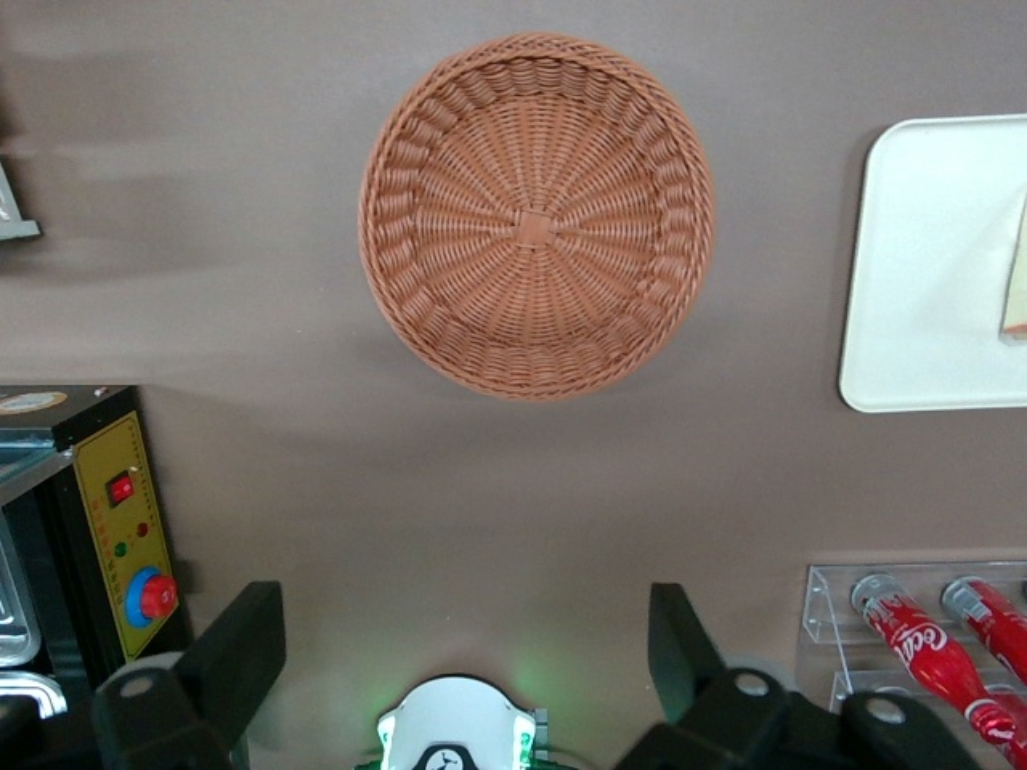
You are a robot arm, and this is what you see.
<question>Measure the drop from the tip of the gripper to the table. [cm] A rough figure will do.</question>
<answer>~44 centimetres</answer>
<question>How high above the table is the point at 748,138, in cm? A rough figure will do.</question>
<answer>~0 centimetres</answer>
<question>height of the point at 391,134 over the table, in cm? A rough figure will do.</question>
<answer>~5 centimetres</answer>
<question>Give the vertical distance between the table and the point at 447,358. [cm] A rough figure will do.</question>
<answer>~4 centimetres</answer>
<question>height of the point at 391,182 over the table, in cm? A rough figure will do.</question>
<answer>~3 centimetres</answer>
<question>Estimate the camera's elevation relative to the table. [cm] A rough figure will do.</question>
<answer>~58 centimetres</answer>
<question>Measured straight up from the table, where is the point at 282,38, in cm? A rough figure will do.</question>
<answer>~0 centimetres</answer>
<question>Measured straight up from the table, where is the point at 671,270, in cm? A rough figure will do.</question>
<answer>~3 centimetres</answer>
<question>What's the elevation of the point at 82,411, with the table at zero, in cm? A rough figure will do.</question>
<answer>~8 centimetres</answer>
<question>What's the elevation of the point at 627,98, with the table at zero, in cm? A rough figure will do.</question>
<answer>~3 centimetres</answer>
